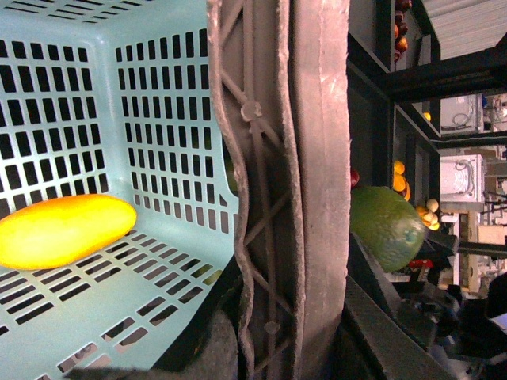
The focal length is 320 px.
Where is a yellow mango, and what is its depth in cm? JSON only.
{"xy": [53, 233], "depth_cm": 26.7}
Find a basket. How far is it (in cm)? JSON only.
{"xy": [106, 108], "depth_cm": 32.7}
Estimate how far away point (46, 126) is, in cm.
28.7
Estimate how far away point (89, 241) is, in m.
0.289
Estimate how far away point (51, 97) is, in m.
0.286
